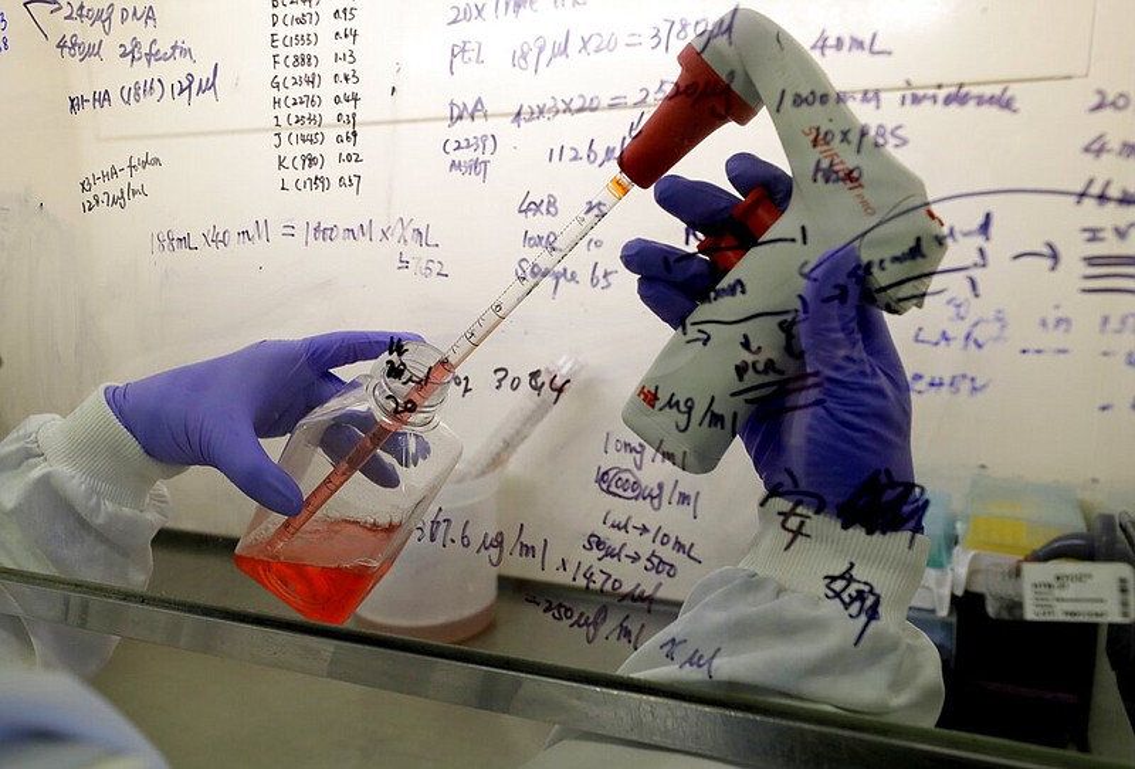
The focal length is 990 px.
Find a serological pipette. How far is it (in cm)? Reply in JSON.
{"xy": [458, 352], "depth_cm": 49.3}
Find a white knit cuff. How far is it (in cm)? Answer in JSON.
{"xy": [837, 559], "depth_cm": 39.4}
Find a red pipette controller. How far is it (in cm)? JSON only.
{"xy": [768, 233], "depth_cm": 39.6}
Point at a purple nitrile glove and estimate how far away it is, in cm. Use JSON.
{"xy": [834, 344], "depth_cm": 38.6}
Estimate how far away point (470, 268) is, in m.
0.50
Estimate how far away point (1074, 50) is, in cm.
38.4
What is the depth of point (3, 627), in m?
0.51
